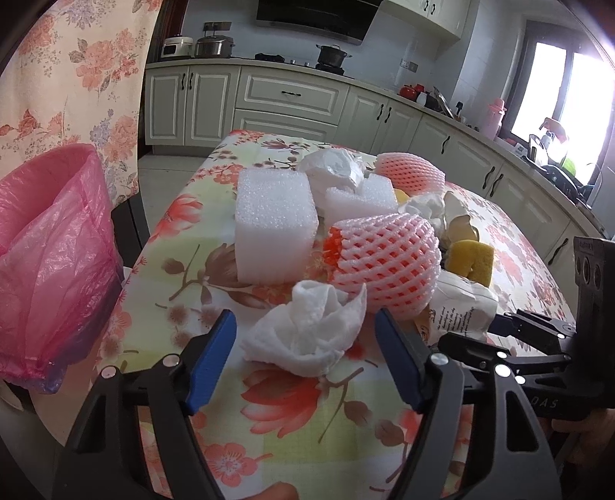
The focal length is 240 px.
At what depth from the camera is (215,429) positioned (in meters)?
0.10

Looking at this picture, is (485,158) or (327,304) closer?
(327,304)

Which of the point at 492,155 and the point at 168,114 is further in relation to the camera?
the point at 168,114

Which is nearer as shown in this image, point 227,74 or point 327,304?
point 327,304

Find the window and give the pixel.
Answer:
[557,89]

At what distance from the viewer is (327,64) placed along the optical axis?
53.72 inches

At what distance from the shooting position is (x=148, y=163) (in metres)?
1.46

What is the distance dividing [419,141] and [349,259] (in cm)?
175.6

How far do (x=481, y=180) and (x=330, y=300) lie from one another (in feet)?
3.99

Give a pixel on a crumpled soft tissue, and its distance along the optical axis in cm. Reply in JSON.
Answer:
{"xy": [308, 327], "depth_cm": 11.5}

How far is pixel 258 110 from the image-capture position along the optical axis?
1.41m

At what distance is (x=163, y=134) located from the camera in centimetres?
144.4

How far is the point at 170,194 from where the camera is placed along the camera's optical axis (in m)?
1.24

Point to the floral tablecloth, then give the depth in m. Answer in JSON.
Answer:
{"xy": [292, 419], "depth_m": 0.117}

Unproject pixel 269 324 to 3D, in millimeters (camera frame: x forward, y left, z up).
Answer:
(123, 20, -38)

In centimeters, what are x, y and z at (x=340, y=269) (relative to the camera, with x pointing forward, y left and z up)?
(14.3, -2.1, -1.0)

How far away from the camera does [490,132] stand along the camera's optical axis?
1.21 metres

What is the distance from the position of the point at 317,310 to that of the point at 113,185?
23.40 inches

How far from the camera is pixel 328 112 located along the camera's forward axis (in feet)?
4.72

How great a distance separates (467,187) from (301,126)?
45.67 inches
